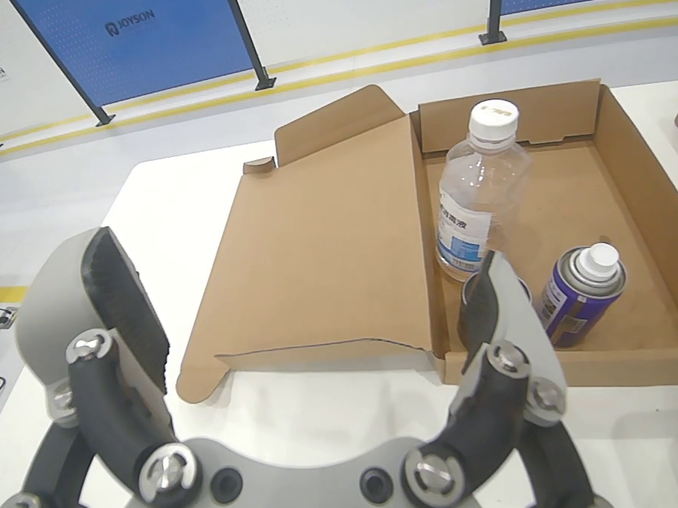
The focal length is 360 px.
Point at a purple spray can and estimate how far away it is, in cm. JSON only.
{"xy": [579, 292], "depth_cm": 23.7}
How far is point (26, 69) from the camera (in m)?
2.700
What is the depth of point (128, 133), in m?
2.605
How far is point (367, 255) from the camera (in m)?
0.354
